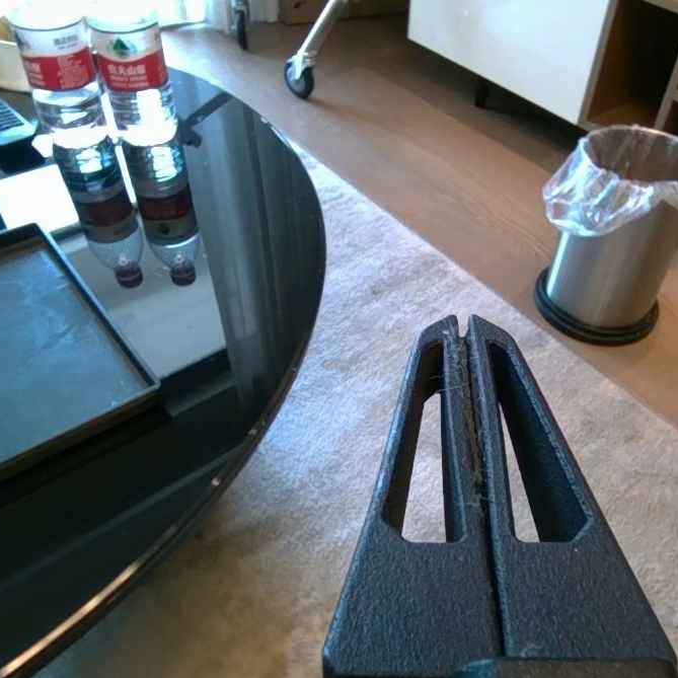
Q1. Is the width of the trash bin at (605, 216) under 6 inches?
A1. No.

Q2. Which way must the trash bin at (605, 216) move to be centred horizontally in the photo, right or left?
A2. Left.

